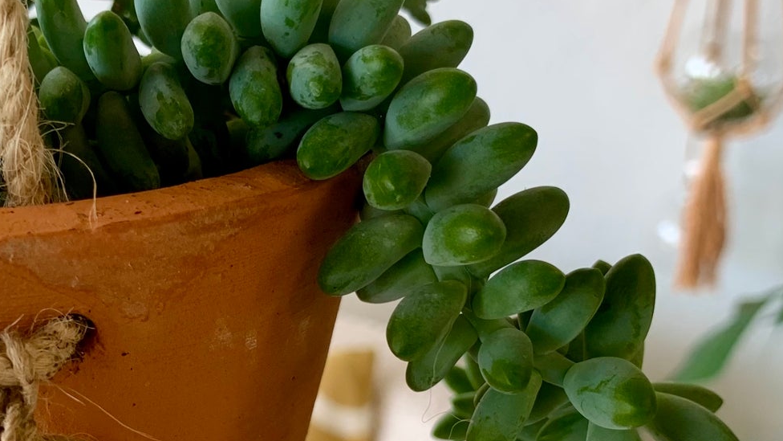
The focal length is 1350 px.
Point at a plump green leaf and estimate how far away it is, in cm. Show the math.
Location: (622, 311)
Edges: (609, 357), (641, 255)
Size in the image = sqrt((641 - 609)^2 + (357 - 255)^2) = 107 px
True size ≈ 2.9 cm
Distance from the camera = focal length * true size / size in the image = 1350 * 2.9 / 107 = 36.6 cm
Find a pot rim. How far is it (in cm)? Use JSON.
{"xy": [71, 210], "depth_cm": 32.5}
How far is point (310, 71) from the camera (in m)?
0.340
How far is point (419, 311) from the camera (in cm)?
34.5
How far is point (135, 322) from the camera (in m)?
0.343
